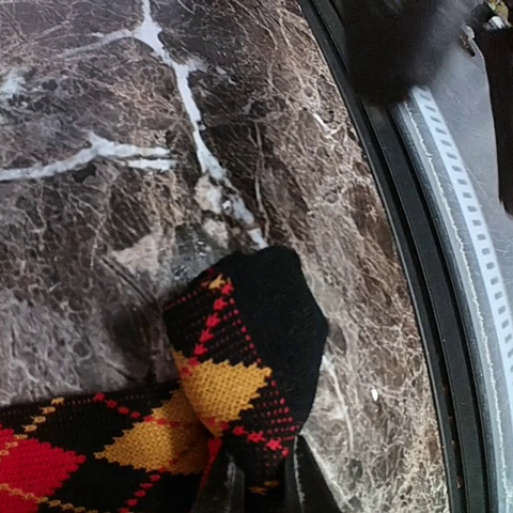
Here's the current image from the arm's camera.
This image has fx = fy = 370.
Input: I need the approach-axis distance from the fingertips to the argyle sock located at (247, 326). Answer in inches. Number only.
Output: 0.3
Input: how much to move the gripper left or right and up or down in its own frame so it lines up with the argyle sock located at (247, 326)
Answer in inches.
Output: 0.2 left, then 1.5 up
